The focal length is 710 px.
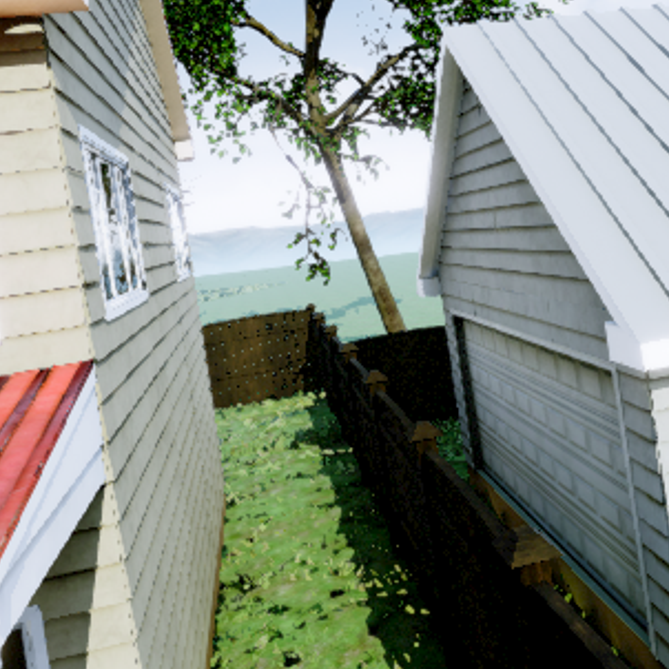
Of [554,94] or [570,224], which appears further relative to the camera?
[554,94]

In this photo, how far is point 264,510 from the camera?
41.1 feet

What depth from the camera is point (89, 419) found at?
4.43 m

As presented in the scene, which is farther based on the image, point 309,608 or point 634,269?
point 309,608

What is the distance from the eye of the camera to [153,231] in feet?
26.7

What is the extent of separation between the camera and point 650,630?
636cm

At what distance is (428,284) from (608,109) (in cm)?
498

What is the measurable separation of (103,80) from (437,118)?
437 cm

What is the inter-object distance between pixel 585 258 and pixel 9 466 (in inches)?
165

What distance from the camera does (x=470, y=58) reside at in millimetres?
7428

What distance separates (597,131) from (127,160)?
457 centimetres

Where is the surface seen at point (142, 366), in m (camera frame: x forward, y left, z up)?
(6.37, 1.63, -0.21)

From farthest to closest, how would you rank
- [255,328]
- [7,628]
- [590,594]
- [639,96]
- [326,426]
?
1. [255,328]
2. [326,426]
3. [590,594]
4. [639,96]
5. [7,628]

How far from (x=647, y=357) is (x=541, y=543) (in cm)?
154

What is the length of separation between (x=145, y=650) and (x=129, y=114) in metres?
5.03

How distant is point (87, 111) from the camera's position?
525cm

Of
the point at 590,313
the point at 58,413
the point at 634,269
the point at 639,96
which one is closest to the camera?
the point at 58,413

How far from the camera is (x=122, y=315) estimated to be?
576 cm

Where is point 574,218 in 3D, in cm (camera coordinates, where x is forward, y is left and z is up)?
(577, -204, 101)

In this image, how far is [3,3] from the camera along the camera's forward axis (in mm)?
4047

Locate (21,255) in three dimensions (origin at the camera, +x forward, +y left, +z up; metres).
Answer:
(4.51, 1.92, 0.53)

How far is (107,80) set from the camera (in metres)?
6.34
